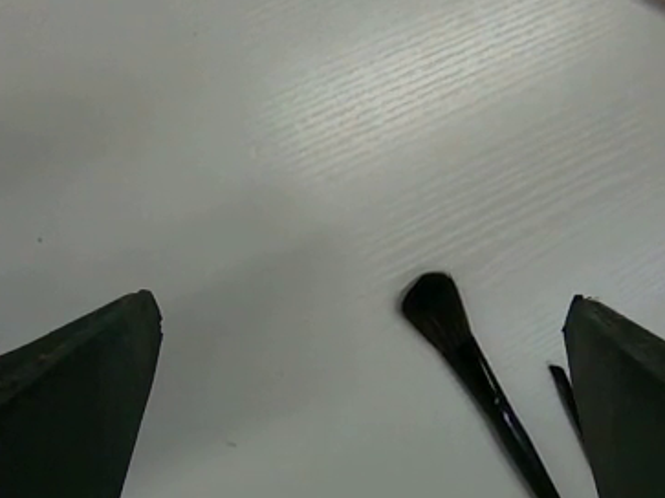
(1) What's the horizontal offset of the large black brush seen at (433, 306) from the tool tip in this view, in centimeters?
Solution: Approximately 2.4 centimeters to the right.
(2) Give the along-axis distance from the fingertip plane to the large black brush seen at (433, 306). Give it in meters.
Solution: It's 0.081 meters.
